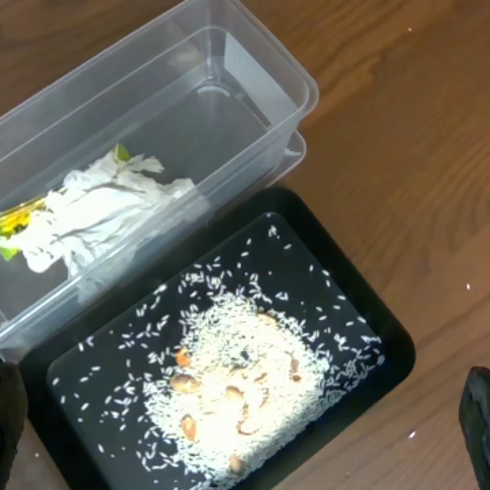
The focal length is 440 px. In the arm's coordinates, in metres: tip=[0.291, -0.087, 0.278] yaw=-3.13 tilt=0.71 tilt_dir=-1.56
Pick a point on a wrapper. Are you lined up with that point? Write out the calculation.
Wrapper: pixel (10, 223)
Spot straight below the gripper: (238, 380)
Gap right in the image ≈ -0.192 m
Gap up in the image ≈ 0.125 m
Image right, in the arm's axes = (cos(yaw), sin(yaw)) = (cos(-3.13), sin(-3.13)) = (-1.000, -0.012)
Image up, in the arm's axes = (-sin(yaw), cos(yaw)) = (0.012, -1.000)
Move = gap right × image right + gap up × image up = -0.192 × (-1.000, -0.012) + 0.125 × (0.012, -1.000) = (0.194, -0.123) m
New position = tip + move = (0.291, -0.087) + (0.194, -0.123) = (0.485, -0.210) m
Distance to move = √(0.194² + (-0.123)²) = 0.230 m
Lined up (within 0.02 m)? 0.230 ≥ 0.02, so no
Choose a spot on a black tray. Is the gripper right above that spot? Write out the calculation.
Black tray: pixel (377, 327)
Spot straight below the gripper: (238, 380)
Gap right in the image ≈ 0.122 m
Gap up in the image ≈ 0.045 m
Image right, in the arm's axes = (cos(yaw), sin(yaw)) = (cos(-3.13), sin(-3.13)) = (-1.000, -0.012)
Image up, in the arm's axes = (-sin(yaw), cos(yaw)) = (0.012, -1.000)
Move = gap right × image right + gap up × image up = 0.122 × (-1.000, -0.012) + 0.045 × (0.012, -1.000) = (-0.121, -0.046) m
New position = tip + move = (0.291, -0.087) + (-0.121, -0.046) = (0.170, -0.133) m
Distance to move = √((-0.121)² + (-0.046)²) = 0.129 m
Lined up (within 0.02 m)? 0.129 ≥ 0.02, so no
